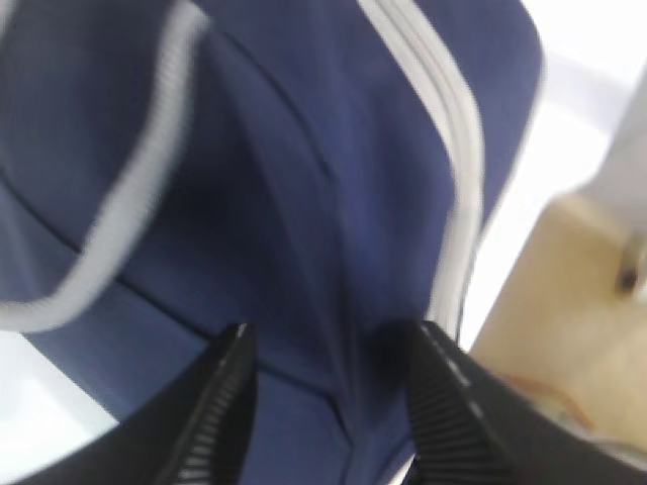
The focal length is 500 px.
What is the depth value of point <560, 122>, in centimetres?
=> 39.7 centimetres.
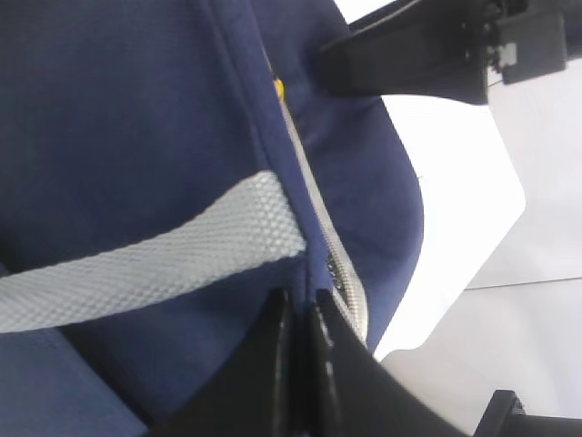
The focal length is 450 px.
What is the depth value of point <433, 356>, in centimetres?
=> 104.8 centimetres.
